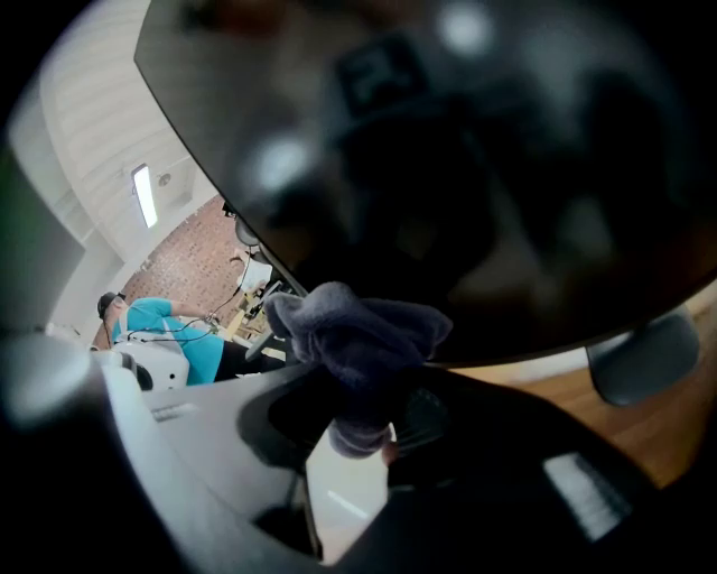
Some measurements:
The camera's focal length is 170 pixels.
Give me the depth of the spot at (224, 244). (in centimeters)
Roughly 270.4 centimeters.
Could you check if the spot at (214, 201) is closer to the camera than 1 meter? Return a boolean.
False
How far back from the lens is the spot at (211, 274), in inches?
Roughly 97.8 inches.
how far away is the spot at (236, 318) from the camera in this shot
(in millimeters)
Approximately 1702 millimeters.
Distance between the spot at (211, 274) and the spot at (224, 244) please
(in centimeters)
About 61.8 centimeters.
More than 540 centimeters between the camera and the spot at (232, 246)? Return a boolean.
False
